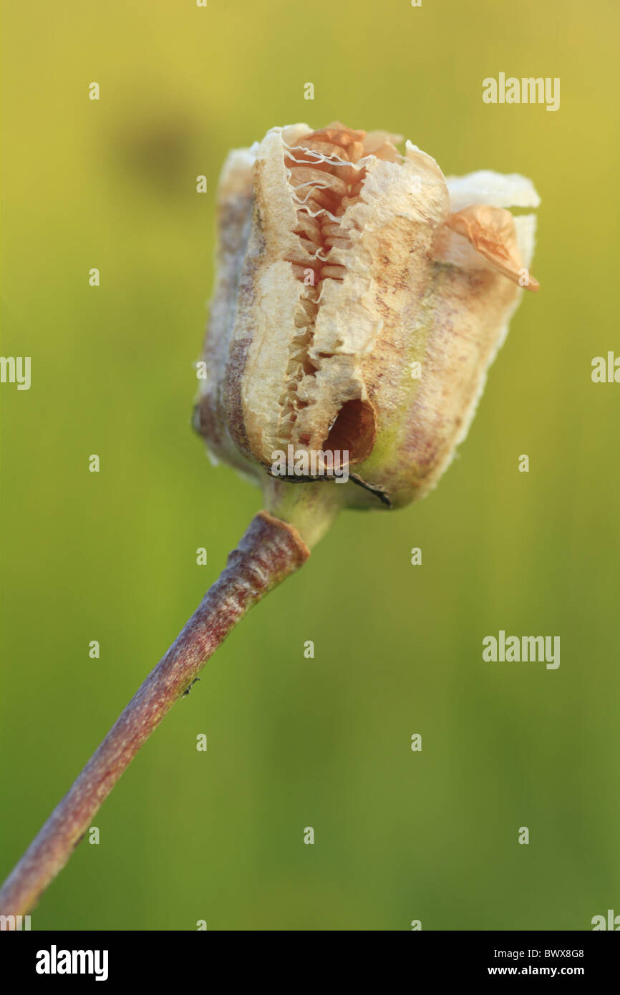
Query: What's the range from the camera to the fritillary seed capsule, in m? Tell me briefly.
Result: Around 0.072 m.
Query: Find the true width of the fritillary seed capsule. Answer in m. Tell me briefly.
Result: Probably around 0.015 m.
